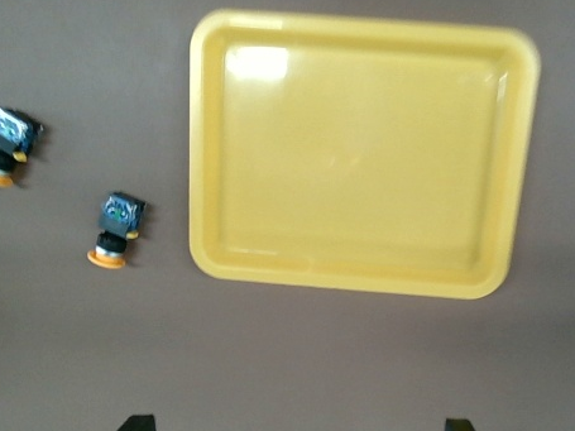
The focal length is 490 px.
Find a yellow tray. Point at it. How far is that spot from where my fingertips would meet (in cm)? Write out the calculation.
Where the fingertips would meet: at (305, 429), depth ≈ 16.4 cm
Yellow tray: at (360, 277), depth ≈ 51.3 cm
Ahead = object depth − fingertip depth = 51.3 − 16.4 = 34.9 cm
Right of the fingertips ≈ 3.4 cm
Down from the fingertips ≈ -3.2 cm
Straight-line distance = √(ahead² + right² + down²) = √(34.9² + 3.4² + (-3.2)²) = 35.2 cm
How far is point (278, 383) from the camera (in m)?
0.574
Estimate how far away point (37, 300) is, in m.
0.564
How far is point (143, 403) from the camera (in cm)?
59.0
